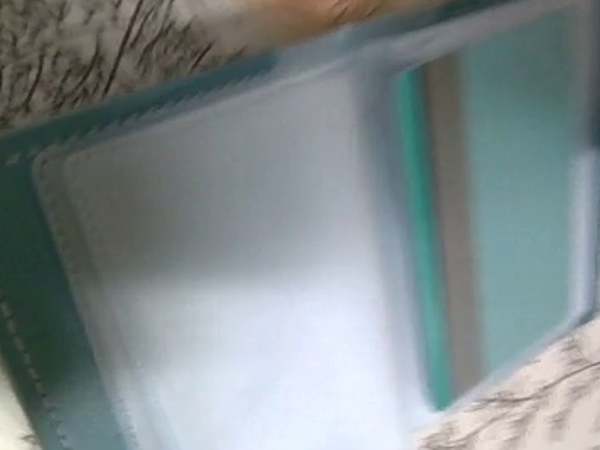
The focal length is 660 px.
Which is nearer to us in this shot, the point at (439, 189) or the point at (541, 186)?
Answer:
the point at (439, 189)
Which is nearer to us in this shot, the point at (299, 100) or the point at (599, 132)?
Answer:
the point at (299, 100)
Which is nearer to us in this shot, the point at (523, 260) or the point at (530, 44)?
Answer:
the point at (530, 44)
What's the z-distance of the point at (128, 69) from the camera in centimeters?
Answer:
about 10.8 cm
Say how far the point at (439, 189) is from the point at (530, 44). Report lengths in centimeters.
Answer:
about 3.8 cm
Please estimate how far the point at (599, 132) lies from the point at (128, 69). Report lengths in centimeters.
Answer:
about 12.1 cm
